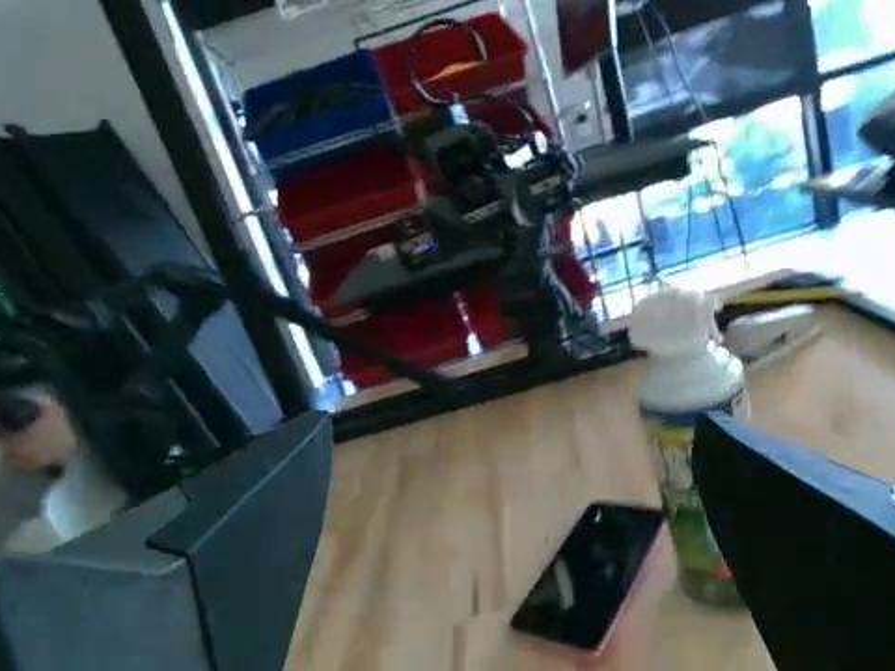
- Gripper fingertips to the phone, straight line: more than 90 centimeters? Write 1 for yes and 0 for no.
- 0
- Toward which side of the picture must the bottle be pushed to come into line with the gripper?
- left
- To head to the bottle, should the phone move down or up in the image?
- up
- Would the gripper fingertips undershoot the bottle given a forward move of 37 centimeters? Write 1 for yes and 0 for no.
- 0
